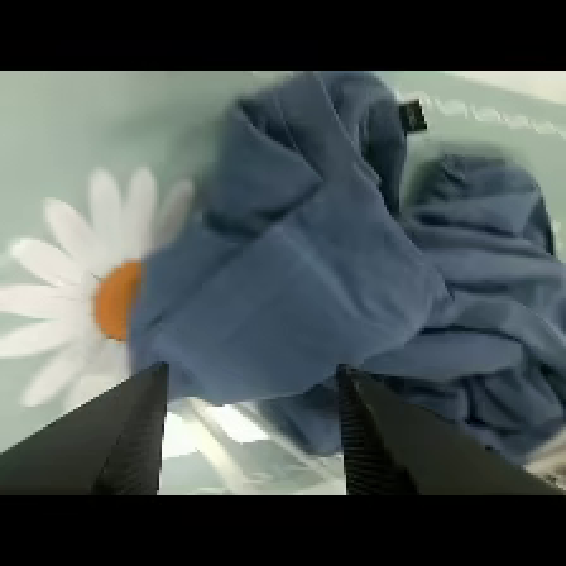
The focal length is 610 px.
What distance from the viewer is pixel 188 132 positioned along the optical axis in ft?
0.919

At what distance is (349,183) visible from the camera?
0.994 ft

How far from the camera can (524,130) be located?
41.7 cm

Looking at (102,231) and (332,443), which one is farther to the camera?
(332,443)

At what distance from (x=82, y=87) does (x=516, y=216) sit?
0.279m

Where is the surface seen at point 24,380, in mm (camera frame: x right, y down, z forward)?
(-104, 38, 263)

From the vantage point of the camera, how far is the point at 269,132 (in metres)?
0.301

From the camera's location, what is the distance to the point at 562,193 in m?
0.463

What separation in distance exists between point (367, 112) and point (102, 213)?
0.512ft

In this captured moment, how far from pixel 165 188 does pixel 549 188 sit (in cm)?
31.1

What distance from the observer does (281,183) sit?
30.0cm

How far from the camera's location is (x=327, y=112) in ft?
0.993

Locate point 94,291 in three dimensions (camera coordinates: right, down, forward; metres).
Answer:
(-0.076, 0.000, 0.272)

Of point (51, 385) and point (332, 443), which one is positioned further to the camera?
point (332, 443)

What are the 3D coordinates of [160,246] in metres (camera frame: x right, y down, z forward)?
(-0.048, -0.022, 0.283)

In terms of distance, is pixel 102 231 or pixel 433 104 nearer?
pixel 102 231

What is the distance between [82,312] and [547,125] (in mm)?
348

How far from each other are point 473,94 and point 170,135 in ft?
0.689

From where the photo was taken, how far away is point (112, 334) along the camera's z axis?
28.2 centimetres

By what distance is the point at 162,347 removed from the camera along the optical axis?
0.289 metres

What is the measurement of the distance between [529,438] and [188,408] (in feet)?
0.764
